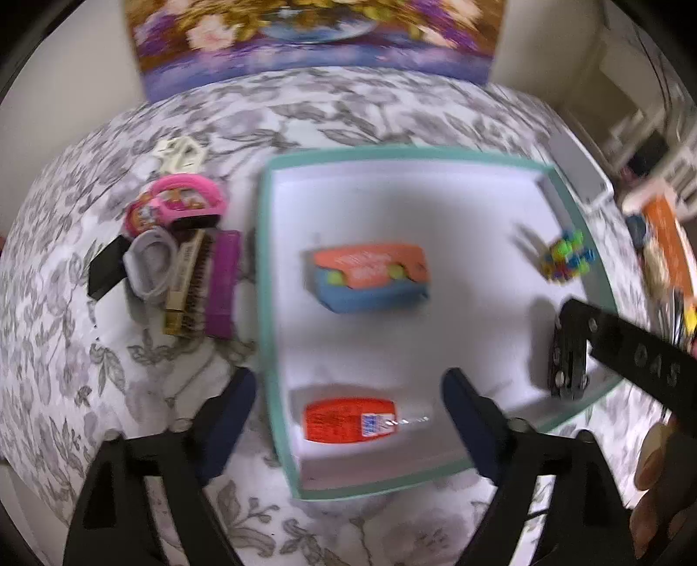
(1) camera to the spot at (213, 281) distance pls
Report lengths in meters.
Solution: 0.174
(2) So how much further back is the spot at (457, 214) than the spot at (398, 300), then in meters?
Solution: 0.047
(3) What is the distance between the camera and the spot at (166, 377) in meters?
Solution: 0.155
